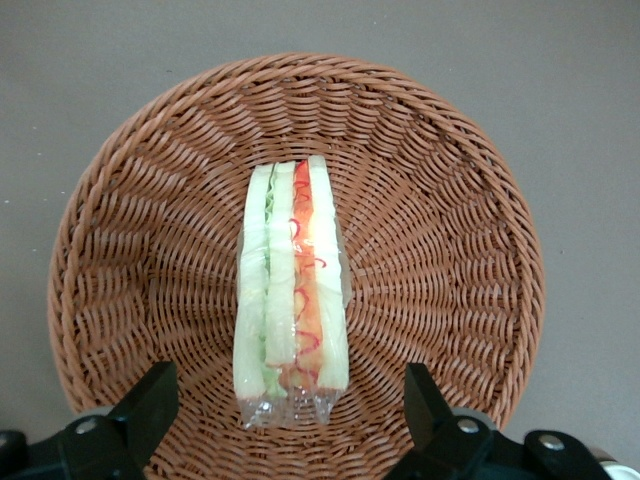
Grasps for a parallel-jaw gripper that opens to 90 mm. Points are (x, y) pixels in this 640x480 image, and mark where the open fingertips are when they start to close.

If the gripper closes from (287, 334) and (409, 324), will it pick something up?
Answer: No

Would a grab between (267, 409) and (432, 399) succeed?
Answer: No

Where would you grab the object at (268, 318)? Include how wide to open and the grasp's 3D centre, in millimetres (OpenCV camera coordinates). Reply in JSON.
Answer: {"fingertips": [[226, 356], [358, 329]], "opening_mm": 65, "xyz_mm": [-14, 47, 187]}

